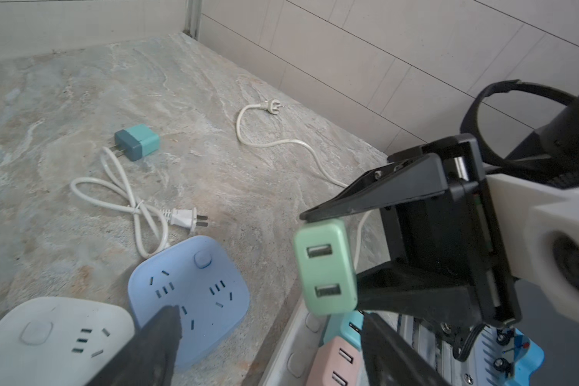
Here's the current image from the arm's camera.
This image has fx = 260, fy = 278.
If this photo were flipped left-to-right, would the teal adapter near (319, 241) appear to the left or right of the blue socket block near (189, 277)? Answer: left
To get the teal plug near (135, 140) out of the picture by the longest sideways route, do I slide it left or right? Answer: right
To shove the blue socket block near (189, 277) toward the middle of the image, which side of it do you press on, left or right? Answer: left
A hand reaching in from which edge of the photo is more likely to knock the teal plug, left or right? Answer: left
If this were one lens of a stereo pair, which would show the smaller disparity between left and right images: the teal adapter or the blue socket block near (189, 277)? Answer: the blue socket block
